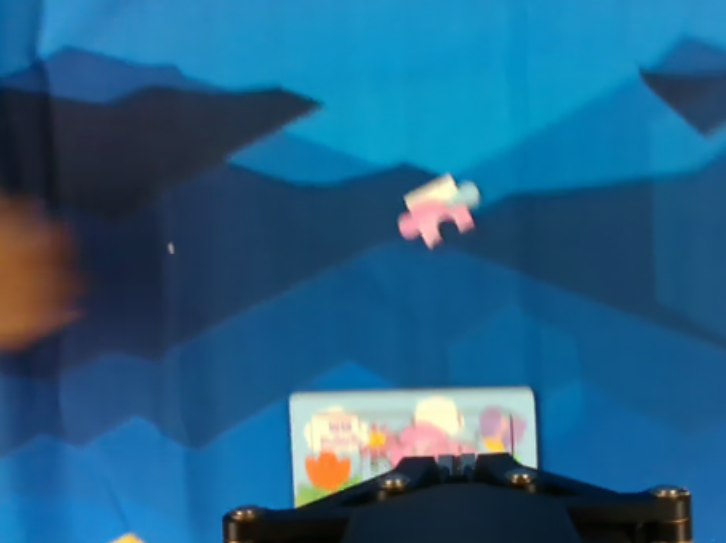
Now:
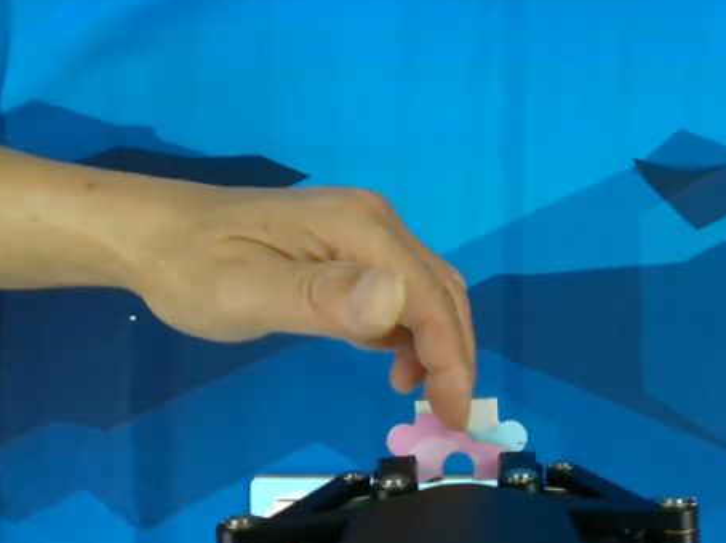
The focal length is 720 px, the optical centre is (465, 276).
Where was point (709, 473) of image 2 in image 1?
[724, 374]
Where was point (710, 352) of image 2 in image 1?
[722, 257]
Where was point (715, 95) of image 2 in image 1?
[718, 1]
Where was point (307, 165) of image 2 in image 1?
[320, 93]
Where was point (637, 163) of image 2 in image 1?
[642, 74]
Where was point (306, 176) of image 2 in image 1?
[321, 104]
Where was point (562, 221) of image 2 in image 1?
[571, 136]
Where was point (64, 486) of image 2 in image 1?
[120, 408]
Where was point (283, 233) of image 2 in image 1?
moved
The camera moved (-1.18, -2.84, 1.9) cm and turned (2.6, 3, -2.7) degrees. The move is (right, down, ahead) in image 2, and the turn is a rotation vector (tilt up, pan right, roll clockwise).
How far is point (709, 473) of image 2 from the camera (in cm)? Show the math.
In image 1: (724, 374)
Lens distortion: small
Without the rotation = (724, 374) rotated by (-2.6, -3, 2.7) degrees = (678, 417)
Disparity in y = 417 − 473 = -56 px
Pixels from centre = 417 − 276 = 141 px
Depth = (focal length × move down − pixels from centre × move ahead) / disparity = (720 × (-2.84) − 141 × 1.9) / (-56) = (-2044.8 − 267.9) / (-56) = -2312.7 / (-56) = 41.3 cm
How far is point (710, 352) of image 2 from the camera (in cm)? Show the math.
In image 1: (722, 257)
Lens distortion: small
Without the rotation = (722, 257) rotated by (-2.6, -3, 2.7) degrees = (680, 301)
Disparity in y = 301 − 352 = -51 px
Pixels from centre = 301 − 276 = 25 px
Depth = (focal length × move down − pixels from centre × move ahead) / disparity = (720 × (-2.84) − 25 × 1.9) / (-51) = (-2044.8 − 47.5) / (-51) = -2092.3 / (-51) = 41.0 cm
